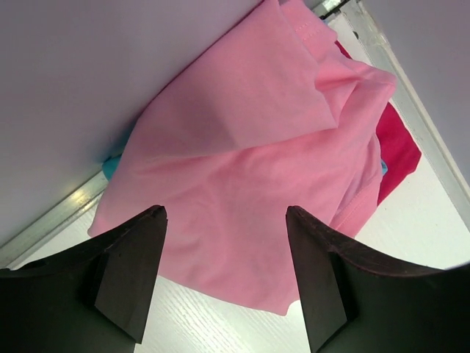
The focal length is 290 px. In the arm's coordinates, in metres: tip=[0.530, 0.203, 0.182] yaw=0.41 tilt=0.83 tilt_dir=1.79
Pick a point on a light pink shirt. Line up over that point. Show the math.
Light pink shirt: at (250, 169)
Going straight down, the gripper lands at: (207, 192)
Error right in the picture ≈ 0.034 m
Error up in the picture ≈ 0.019 m
Picture right, in the arm's axes = (cos(yaw), sin(yaw)) = (cos(0.41), sin(0.41)) = (0.917, 0.399)
Picture up, in the arm's axes = (-sin(yaw), cos(yaw)) = (-0.399, 0.917)
Move = error right × picture right + error up × picture up = 0.034 × (0.917, 0.399) + 0.019 × (-0.399, 0.917) = (0.024, 0.031) m
Target = tip + move = (0.530, 0.203) + (0.024, 0.031) = (0.554, 0.234) m
Distance to move = √(0.024² + 0.031²) = 0.039 m
Lined up to begin with (within 0.02 m)? 0.039 ≥ 0.02, so no
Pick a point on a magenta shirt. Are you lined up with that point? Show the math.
Magenta shirt: at (400, 151)
Going straight down, the gripper lands at: (207, 192)
Error right in the picture ≈ 0.225 m
Error up in the picture ≈ 0.035 m
Picture right, in the arm's axes = (cos(yaw), sin(yaw)) = (cos(0.41), sin(0.41)) = (0.917, 0.399)
Picture up, in the arm's axes = (-sin(yaw), cos(yaw)) = (-0.399, 0.917)
Move = error right × picture right + error up × picture up = 0.225 × (0.917, 0.399) + 0.035 × (-0.399, 0.917) = (0.192, 0.122) m
Target = tip + move = (0.530, 0.203) + (0.192, 0.122) = (0.722, 0.325) m
Distance to move = √(0.192² + 0.122²) = 0.227 m
Lined up (within 0.02 m)? 0.227 ≥ 0.02, so no
